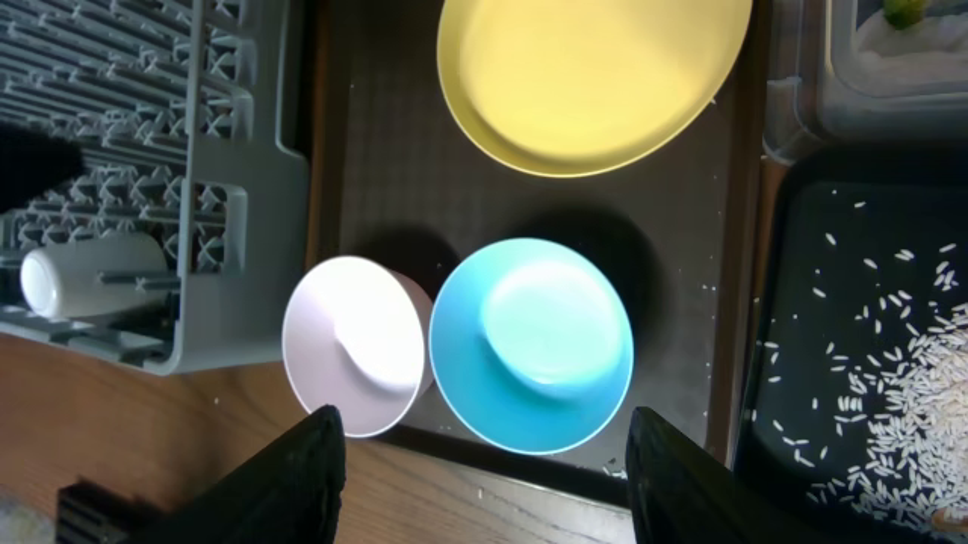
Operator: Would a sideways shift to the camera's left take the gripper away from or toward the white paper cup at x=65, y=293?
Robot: toward
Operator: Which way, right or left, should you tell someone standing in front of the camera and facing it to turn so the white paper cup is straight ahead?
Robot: right
